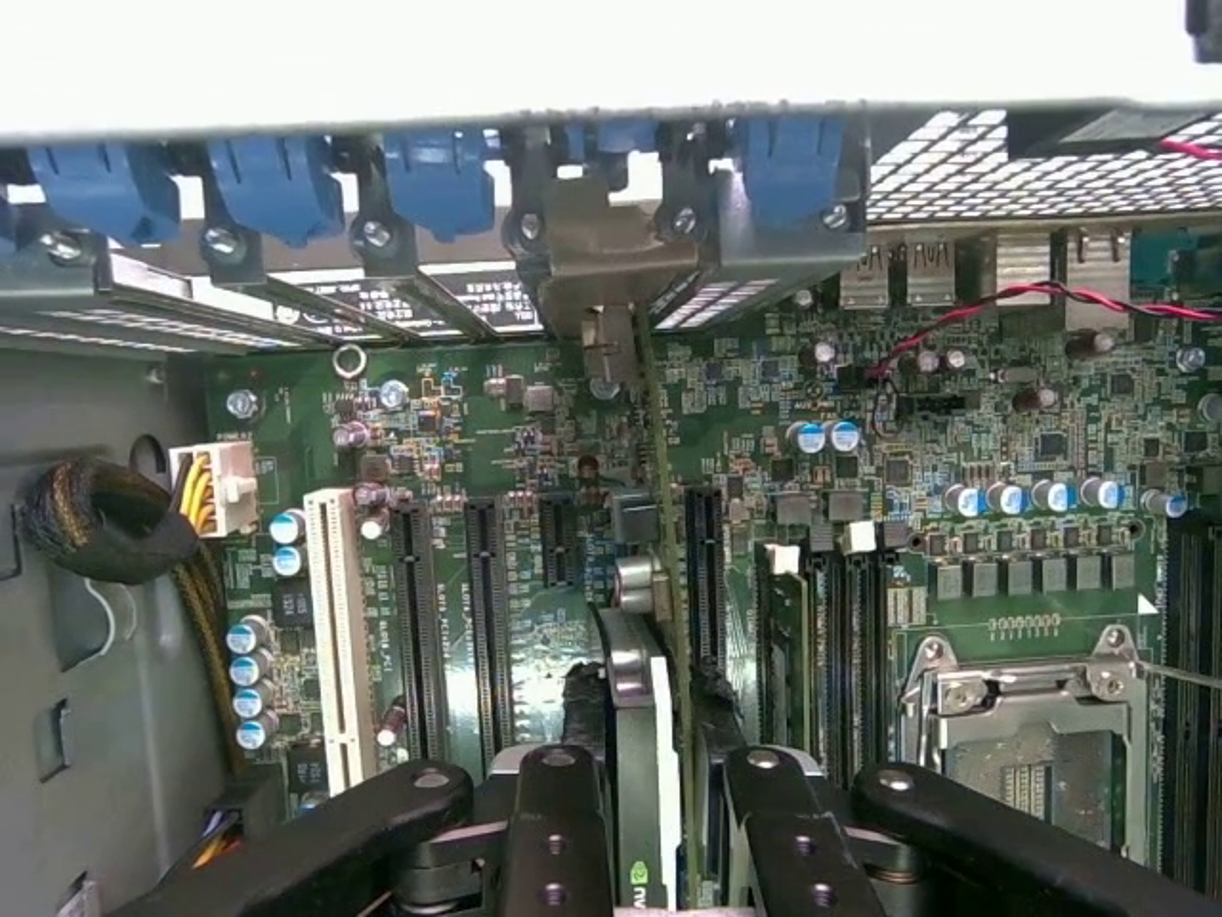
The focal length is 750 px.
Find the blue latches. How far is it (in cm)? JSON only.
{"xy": [268, 182], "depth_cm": 8.5}
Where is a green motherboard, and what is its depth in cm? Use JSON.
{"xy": [478, 402], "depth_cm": 21.0}
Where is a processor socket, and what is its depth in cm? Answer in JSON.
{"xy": [1024, 707], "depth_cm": 21.9}
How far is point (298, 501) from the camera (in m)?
0.210
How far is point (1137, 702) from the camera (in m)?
0.223
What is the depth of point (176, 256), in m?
0.103
